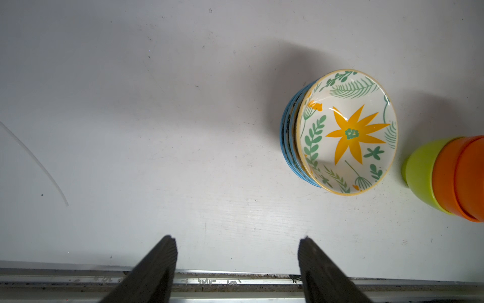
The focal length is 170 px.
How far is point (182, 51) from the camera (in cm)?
23.1
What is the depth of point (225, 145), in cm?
24.6
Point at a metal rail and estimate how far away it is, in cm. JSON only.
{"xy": [235, 283], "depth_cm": 26.2}
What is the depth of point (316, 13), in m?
0.263
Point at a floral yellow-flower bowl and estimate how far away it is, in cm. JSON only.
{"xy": [348, 131], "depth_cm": 22.0}
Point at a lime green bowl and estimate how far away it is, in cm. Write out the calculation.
Position in the image: (421, 173)
Opposite edges: (427, 203), (432, 141)
Size in the image = √((432 − 427)² + (203 − 141)²) = 62 px
Physical size ≈ 9.0 cm
Distance = focal length × physical size / size in the image = 170 × 9.0 / 62 = 24.7 cm
